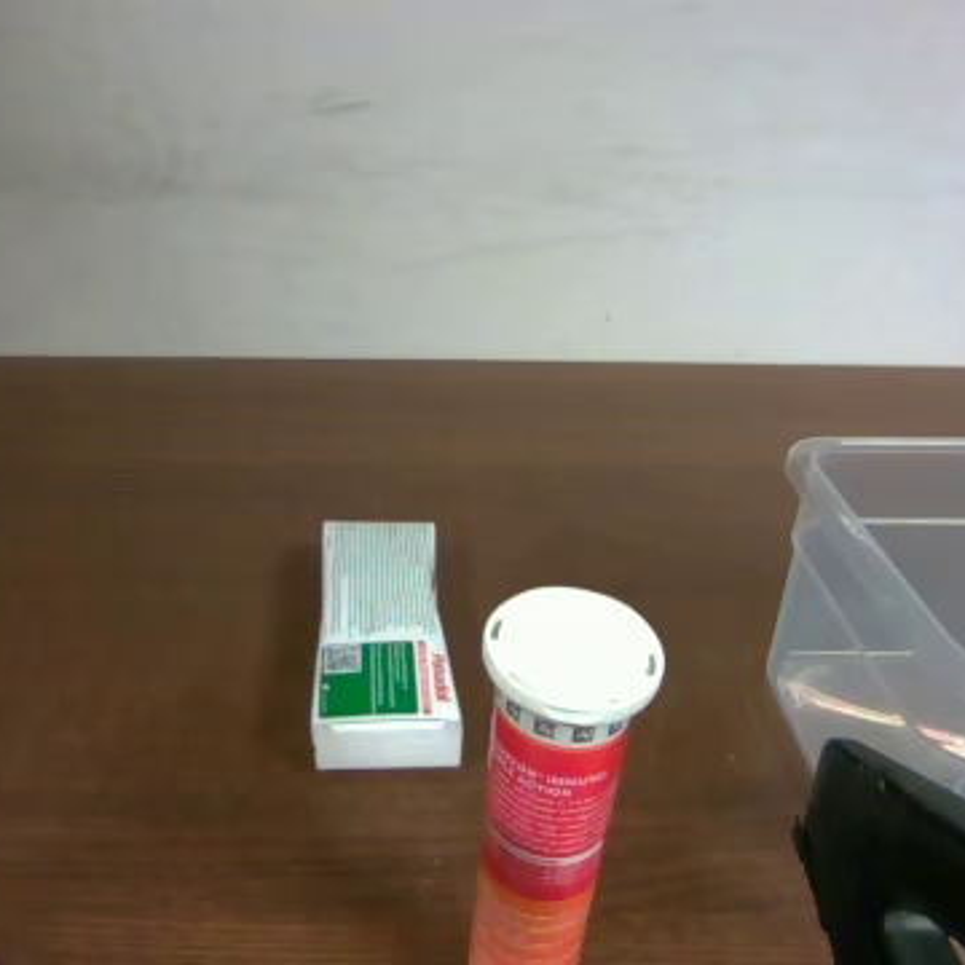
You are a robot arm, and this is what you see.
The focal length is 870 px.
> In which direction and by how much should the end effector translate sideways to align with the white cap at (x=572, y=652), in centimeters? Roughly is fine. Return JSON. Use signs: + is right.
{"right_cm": 3}
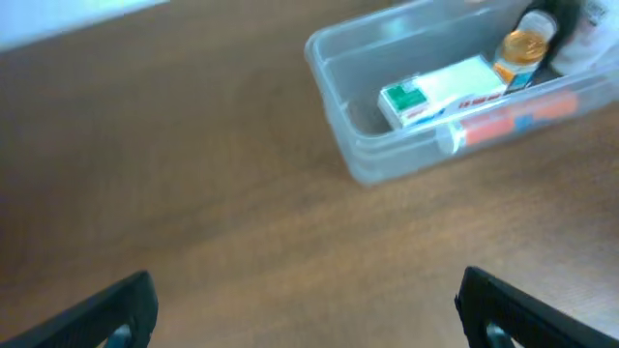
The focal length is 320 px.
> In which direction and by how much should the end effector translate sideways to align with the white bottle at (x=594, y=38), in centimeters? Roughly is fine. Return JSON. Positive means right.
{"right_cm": 28}
